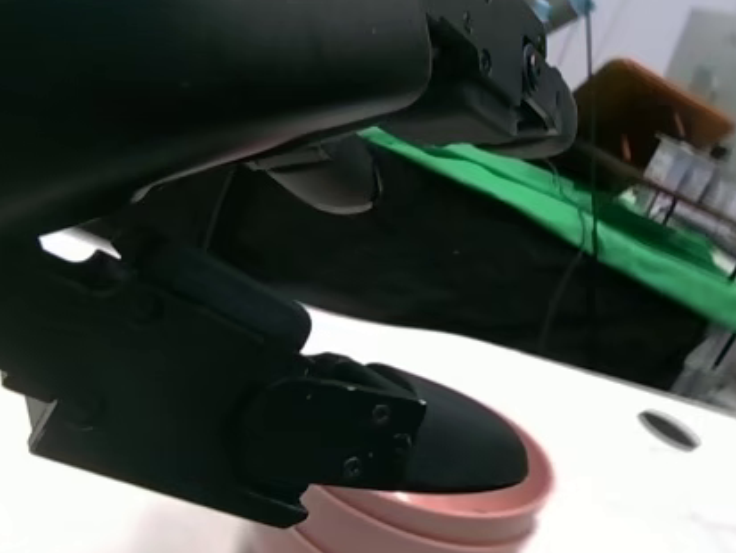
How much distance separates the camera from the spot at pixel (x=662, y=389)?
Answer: That's 106.9 cm.
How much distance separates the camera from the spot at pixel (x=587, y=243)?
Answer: That's 97.4 cm.
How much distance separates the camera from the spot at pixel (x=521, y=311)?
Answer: That's 99.4 cm.
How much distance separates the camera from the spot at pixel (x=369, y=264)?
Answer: That's 95.1 cm.
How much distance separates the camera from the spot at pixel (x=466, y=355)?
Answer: That's 63.1 cm.
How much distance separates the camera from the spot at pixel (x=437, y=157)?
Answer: That's 94.2 cm.
